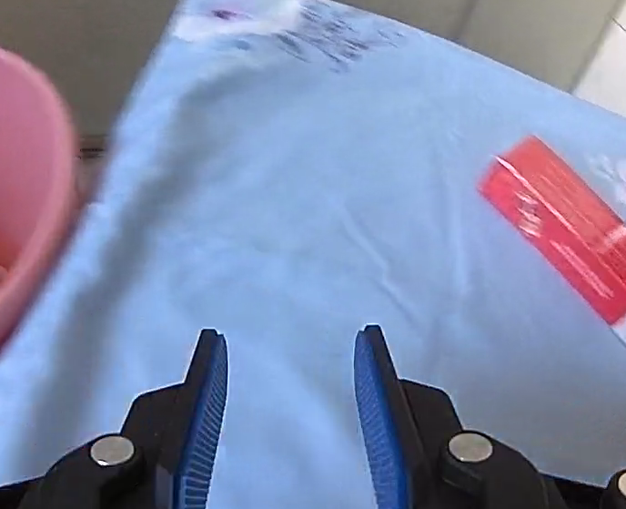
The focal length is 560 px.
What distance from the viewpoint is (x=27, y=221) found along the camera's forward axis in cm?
32.0

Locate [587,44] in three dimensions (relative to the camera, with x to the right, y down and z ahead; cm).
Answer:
(55.0, -40.5, 96.3)

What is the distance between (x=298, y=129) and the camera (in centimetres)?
27.7

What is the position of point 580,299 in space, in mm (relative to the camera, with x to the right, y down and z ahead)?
(133, 24, 257)

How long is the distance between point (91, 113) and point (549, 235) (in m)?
0.674

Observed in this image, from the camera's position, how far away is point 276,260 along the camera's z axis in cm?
22.7

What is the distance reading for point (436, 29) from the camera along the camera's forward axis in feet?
2.706

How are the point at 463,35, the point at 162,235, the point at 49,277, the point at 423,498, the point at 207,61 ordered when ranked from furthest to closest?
the point at 463,35 → the point at 207,61 → the point at 162,235 → the point at 49,277 → the point at 423,498

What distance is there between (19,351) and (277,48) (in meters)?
0.213

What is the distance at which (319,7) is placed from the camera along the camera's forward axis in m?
0.324

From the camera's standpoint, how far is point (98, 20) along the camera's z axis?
0.623m

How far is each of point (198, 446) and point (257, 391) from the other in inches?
4.20

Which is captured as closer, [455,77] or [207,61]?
[207,61]

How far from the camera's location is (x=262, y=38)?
29.7cm

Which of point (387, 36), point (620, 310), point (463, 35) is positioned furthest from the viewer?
point (463, 35)

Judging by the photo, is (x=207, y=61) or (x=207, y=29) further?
(x=207, y=29)

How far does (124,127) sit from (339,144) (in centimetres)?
10.8

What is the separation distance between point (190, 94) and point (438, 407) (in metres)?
0.211

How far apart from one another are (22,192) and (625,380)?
342mm

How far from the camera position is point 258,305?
0.212 m

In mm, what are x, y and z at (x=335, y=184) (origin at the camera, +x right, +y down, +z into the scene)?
(10, -33, 261)

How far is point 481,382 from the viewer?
0.216 metres

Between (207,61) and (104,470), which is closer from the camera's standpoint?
(104,470)
